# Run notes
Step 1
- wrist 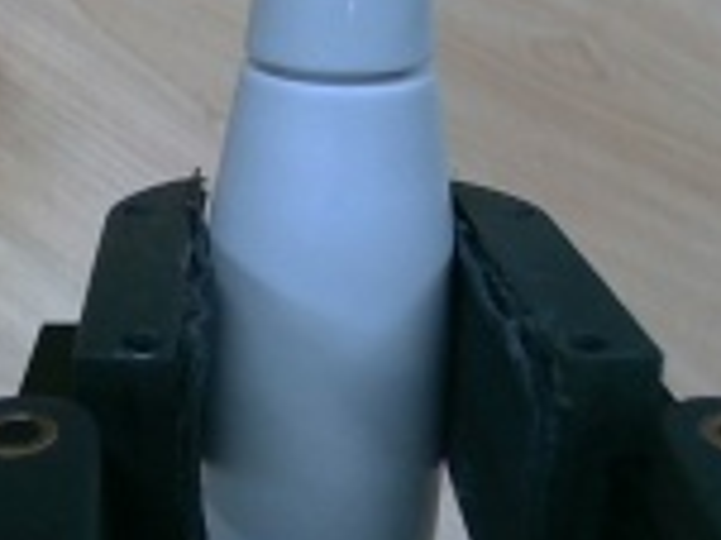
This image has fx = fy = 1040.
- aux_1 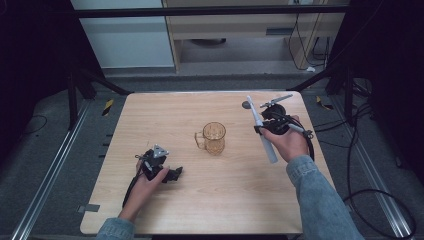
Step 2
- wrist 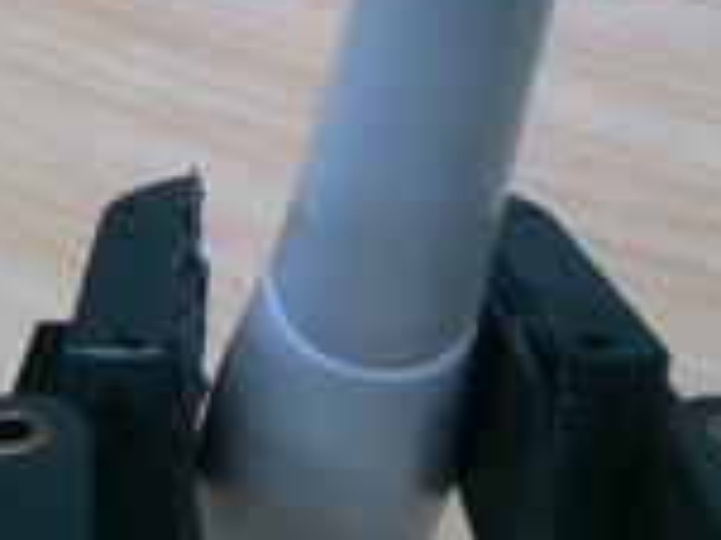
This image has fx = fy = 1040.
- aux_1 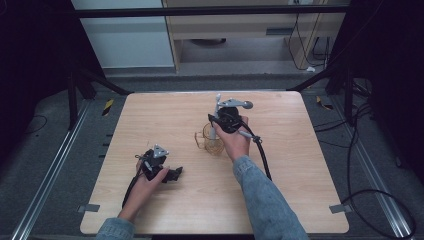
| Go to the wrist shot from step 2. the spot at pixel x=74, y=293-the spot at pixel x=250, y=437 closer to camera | spot at pixel x=250, y=437 |
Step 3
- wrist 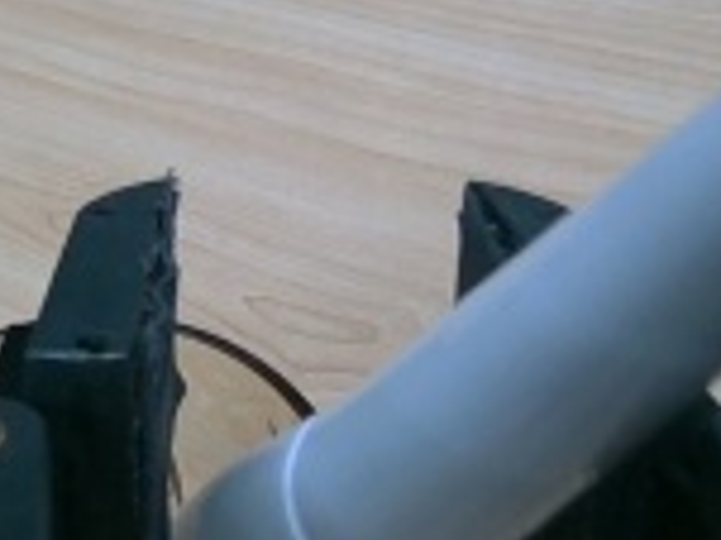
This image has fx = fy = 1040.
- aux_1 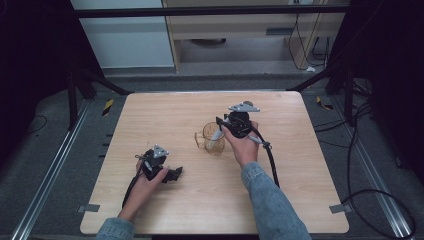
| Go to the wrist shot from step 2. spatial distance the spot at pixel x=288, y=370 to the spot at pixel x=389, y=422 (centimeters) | 0.9 |
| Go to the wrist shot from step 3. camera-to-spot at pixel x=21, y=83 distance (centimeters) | 33.9 |
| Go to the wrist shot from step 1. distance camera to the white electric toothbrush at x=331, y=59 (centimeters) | 8.4 |
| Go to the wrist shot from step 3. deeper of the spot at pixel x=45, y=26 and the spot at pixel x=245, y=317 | spot at pixel x=45, y=26 |
